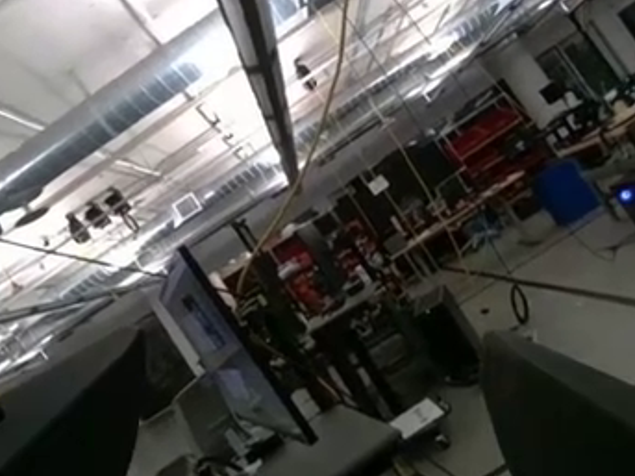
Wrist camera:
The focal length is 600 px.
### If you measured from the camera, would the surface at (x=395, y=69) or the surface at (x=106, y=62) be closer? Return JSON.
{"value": "surface at (x=106, y=62)"}

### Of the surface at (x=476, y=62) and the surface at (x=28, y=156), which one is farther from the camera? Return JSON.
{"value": "surface at (x=476, y=62)"}

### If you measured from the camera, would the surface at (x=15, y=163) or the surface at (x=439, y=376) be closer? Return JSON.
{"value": "surface at (x=15, y=163)"}

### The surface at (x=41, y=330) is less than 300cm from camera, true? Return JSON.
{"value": false}

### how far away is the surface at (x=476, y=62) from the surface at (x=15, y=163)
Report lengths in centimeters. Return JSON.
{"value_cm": 393}

